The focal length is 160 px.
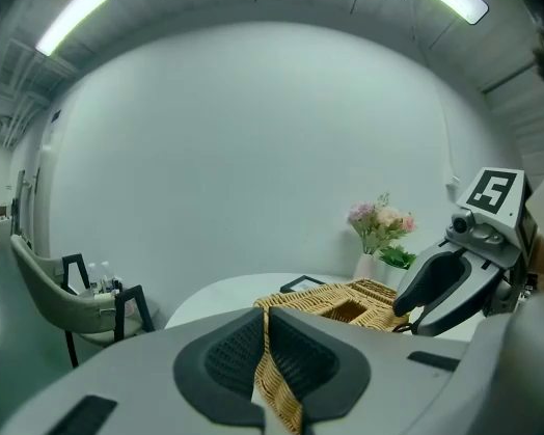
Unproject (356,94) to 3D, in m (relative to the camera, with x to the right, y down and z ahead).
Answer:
(0.415, -0.610, 0.628)

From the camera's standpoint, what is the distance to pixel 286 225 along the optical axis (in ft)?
2.073

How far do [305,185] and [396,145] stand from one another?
1.663ft

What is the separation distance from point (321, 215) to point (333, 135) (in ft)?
1.165

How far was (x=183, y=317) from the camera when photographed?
227 millimetres

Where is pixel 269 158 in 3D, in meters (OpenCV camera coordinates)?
(-0.010, -0.246, 0.637)

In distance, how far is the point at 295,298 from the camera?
188 mm

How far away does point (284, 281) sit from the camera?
46.2cm

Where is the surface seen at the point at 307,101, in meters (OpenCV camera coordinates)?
(0.164, -0.534, 0.634)

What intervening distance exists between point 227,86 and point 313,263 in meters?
0.926

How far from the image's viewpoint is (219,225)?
25.19 inches

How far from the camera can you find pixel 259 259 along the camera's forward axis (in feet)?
2.078

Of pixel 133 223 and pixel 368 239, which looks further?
pixel 133 223

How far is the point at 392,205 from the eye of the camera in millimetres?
619

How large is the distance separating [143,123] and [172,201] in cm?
53.8

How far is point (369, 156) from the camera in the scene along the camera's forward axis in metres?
0.624

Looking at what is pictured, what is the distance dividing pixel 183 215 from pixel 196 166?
0.742 ft

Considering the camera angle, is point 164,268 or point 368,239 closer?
point 368,239

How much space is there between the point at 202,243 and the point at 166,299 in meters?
0.386

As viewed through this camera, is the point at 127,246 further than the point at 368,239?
Yes

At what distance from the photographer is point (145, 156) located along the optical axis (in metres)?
0.664
